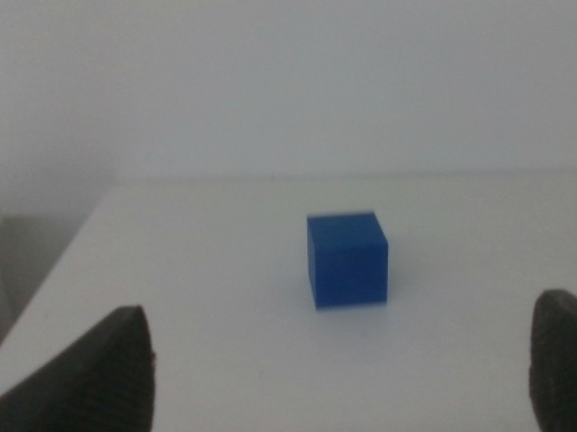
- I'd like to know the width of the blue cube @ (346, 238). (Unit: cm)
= 5.5
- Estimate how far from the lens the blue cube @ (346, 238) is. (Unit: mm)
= 449
